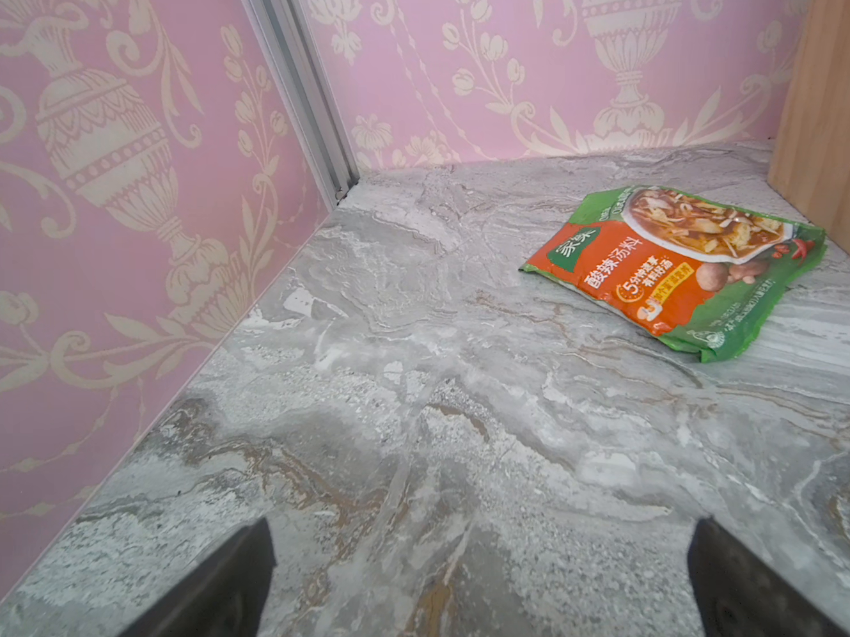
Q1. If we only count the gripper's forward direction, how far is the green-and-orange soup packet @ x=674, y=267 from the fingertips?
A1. 16.6 centimetres.

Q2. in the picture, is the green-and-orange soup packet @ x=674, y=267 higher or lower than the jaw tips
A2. Higher.

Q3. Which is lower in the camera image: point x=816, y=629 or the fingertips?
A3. Point x=816, y=629.

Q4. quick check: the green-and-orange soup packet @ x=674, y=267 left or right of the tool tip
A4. Right.

